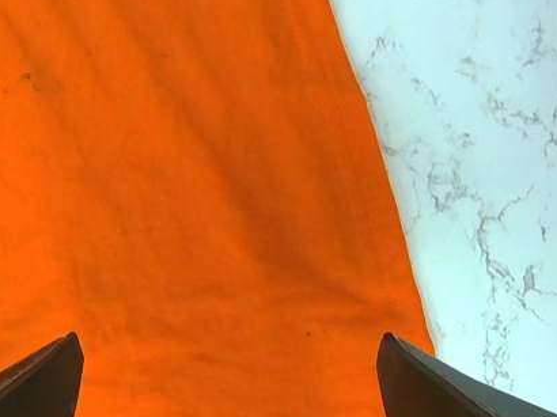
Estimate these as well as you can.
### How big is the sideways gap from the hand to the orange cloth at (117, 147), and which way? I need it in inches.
left by 2.1 inches

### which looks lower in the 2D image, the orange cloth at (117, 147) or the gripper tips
the gripper tips

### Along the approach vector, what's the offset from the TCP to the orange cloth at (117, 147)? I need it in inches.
roughly 5.4 inches

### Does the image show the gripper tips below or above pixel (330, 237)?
below

